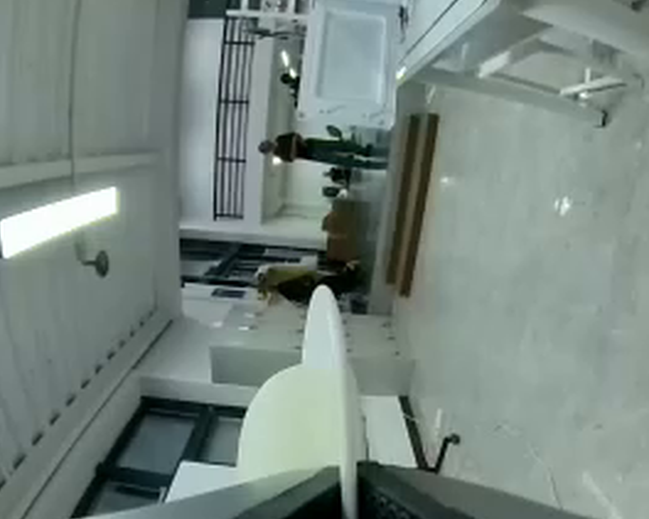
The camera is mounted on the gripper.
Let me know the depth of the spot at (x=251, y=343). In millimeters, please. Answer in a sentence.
The spot at (x=251, y=343) is at a depth of 3256 mm.
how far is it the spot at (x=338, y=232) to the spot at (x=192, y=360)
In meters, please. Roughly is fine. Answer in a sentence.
The vector from the spot at (x=338, y=232) to the spot at (x=192, y=360) has a length of 2.55 m.
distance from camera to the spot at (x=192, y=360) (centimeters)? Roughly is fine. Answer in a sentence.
The spot at (x=192, y=360) appears at a camera distance of 367 cm.
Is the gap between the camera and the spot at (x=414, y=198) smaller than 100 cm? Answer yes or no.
No.
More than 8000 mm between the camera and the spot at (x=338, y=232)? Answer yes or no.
No.
